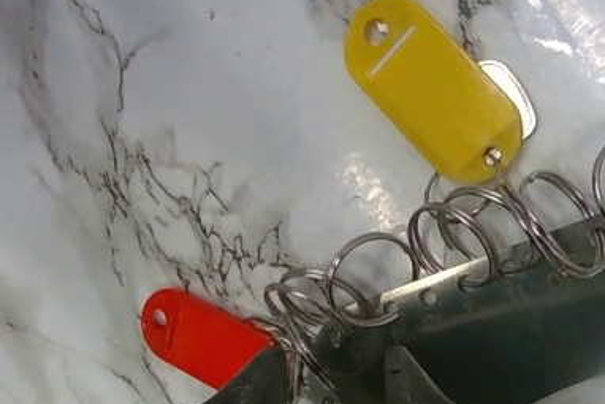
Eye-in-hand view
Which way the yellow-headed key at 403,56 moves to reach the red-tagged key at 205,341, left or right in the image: left.
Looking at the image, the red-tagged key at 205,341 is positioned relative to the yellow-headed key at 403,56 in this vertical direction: down.
